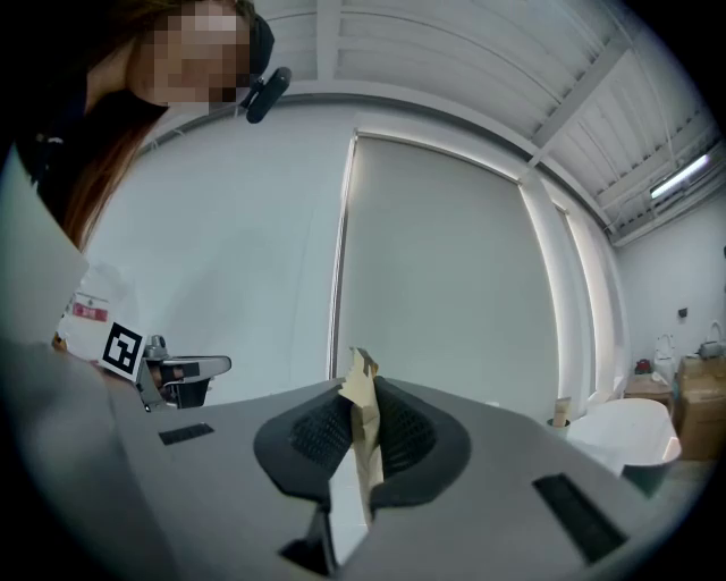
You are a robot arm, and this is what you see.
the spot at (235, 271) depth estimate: 0.514 metres.
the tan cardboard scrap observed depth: 0.091 metres.
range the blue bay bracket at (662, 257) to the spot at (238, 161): Not in view.
